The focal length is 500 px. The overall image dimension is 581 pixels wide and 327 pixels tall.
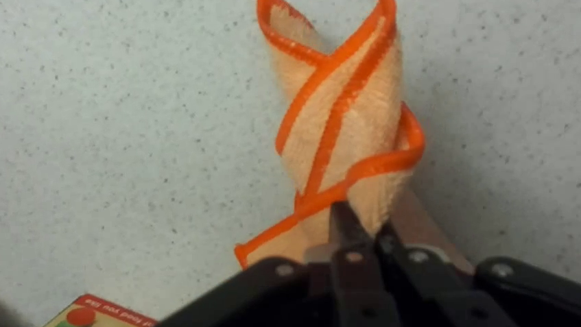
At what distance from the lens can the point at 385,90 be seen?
0.155m

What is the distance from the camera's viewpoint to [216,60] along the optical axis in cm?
24.2

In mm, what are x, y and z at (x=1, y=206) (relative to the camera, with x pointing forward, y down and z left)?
(301, 26, 179)

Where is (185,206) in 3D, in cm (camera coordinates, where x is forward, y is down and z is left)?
(26.6, 2.3, 5.6)

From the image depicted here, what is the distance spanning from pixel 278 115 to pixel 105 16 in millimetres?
103

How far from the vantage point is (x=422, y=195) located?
9.15 inches

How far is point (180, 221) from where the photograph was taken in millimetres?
270

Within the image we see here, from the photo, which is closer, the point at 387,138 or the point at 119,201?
the point at 387,138

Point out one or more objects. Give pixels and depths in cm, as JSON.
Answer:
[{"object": "small soft towel", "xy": [368, 110], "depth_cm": 15.7}]

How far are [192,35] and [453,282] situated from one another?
0.175m

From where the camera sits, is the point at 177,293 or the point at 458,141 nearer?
the point at 458,141

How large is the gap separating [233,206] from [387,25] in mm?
137

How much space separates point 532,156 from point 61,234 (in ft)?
0.835

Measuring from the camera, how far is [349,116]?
0.161 m

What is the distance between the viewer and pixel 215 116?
9.82 inches

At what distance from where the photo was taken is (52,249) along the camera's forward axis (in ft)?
0.978

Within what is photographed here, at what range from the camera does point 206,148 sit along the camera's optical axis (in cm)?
25.5

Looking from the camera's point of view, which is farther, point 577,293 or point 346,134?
point 346,134
